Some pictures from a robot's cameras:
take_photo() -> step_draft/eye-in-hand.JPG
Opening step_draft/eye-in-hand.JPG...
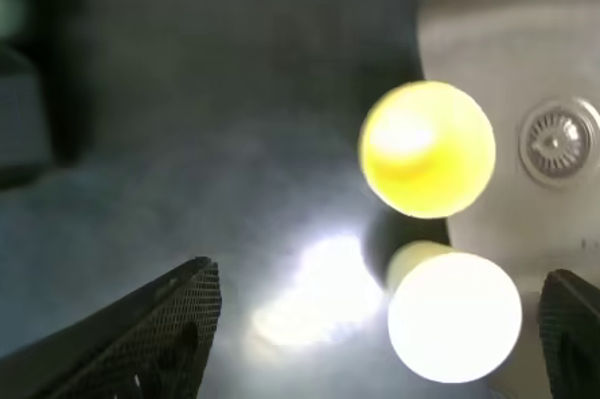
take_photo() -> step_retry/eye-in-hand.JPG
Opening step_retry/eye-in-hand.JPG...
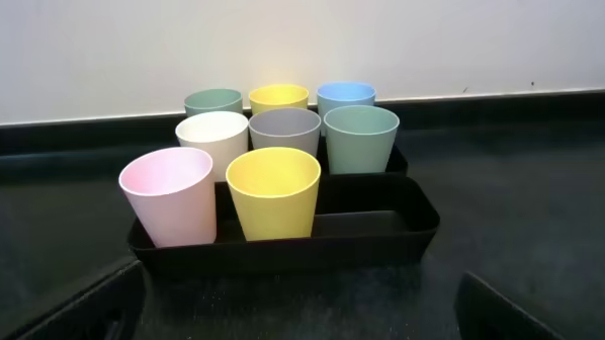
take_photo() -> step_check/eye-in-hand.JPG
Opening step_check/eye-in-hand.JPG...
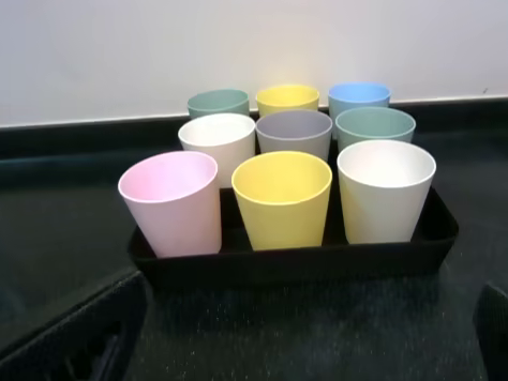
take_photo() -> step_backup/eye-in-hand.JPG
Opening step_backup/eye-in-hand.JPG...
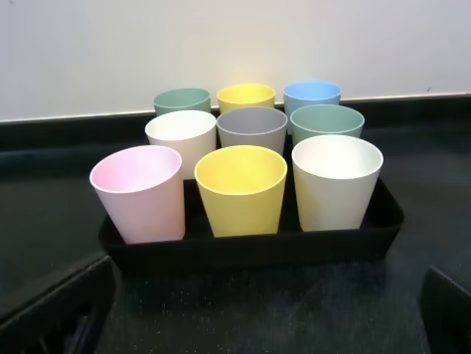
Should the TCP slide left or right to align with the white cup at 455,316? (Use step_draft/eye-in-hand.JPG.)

right

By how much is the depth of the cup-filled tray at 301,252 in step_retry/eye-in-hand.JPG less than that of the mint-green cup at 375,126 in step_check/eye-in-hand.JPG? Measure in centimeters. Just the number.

9.3

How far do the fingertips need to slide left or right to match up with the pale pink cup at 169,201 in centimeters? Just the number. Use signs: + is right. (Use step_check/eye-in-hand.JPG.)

-9.6

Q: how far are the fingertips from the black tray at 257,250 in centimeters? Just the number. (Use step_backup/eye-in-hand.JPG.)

17.6

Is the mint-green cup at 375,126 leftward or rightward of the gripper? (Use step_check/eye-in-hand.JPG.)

right

